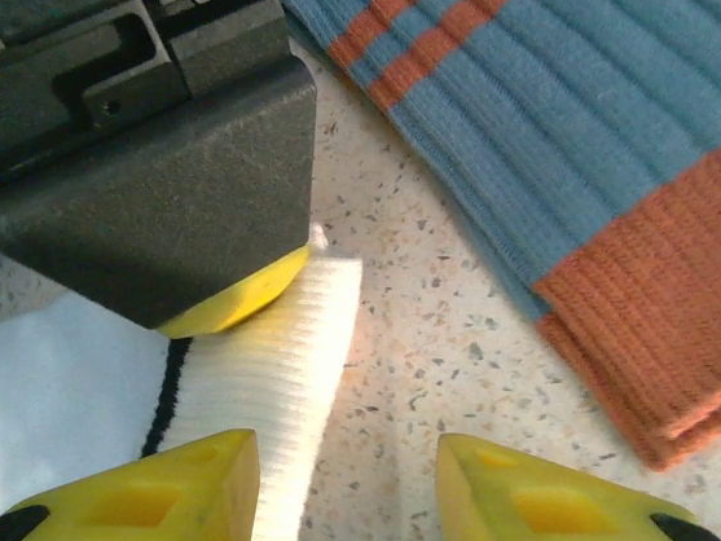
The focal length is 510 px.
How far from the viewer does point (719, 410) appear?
10.4 centimetres

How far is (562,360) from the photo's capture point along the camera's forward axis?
0.122m

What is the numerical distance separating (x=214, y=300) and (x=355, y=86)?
86mm

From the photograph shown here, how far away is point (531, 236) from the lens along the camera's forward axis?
0.117m

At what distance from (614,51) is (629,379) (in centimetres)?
7.3

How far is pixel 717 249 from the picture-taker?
10.3 centimetres

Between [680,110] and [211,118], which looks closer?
[211,118]

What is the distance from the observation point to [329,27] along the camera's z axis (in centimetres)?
14.5

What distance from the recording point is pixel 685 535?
0.059 meters

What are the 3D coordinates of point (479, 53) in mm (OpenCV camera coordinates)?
(30, -54, 127)

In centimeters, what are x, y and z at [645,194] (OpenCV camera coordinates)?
(6.0, -1.6, 10.9)

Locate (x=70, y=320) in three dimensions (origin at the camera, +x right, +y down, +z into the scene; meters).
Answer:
(-0.105, 0.018, 0.177)

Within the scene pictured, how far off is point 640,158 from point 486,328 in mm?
51

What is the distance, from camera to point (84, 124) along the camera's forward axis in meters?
0.076

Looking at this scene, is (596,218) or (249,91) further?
(596,218)

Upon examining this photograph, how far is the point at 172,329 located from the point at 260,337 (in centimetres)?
2.6

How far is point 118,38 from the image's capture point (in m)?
0.072

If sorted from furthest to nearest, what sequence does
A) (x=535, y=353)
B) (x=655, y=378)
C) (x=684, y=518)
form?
(x=535, y=353) > (x=655, y=378) > (x=684, y=518)

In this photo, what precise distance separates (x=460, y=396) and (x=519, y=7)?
0.321 feet

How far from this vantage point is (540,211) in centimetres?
11.7

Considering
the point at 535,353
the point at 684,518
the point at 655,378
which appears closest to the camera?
the point at 684,518

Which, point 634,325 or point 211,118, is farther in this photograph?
point 634,325
